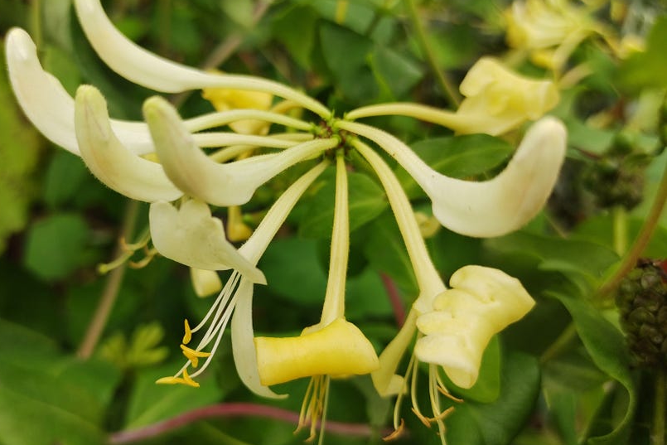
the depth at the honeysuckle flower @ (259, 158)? 13.3 centimetres.
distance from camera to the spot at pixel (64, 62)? 17.8 centimetres.
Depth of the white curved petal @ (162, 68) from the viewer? 14.6 centimetres.
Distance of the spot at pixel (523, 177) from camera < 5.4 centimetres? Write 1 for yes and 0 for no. 0
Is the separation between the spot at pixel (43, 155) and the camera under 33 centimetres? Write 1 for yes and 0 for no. 1
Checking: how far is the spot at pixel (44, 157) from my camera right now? 19.9 centimetres.
